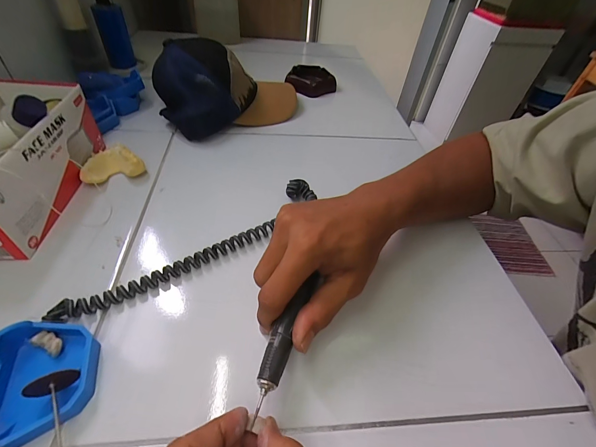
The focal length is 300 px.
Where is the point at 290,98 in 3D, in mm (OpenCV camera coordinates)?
(-15, -251, 601)

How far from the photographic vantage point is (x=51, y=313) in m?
0.24

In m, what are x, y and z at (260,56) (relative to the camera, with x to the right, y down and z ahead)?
(-0.099, -0.446, 0.802)

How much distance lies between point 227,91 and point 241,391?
15.85 inches

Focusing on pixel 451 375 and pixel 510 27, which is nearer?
pixel 451 375

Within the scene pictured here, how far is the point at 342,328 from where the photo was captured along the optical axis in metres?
0.27

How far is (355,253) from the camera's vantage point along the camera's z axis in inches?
9.26

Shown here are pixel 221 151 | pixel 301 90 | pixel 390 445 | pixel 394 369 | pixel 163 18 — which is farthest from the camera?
pixel 163 18

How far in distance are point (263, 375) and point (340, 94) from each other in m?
0.59

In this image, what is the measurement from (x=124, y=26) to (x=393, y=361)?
0.71 meters

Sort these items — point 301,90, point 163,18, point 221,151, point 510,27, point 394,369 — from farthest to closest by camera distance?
1. point 510,27
2. point 163,18
3. point 301,90
4. point 221,151
5. point 394,369

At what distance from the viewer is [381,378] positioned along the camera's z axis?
24.3 cm

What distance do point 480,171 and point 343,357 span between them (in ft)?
0.86

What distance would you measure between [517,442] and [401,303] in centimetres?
12.6

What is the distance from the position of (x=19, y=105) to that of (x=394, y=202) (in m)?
0.38

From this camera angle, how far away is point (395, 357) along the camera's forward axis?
254 mm

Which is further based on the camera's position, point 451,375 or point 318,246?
point 451,375

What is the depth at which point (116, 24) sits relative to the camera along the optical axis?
22.18 inches

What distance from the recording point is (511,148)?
321 mm

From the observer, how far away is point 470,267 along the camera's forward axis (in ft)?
1.10

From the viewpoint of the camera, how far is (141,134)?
47.9 cm

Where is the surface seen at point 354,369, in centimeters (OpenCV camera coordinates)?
(4.6, 11.9, 24.5)
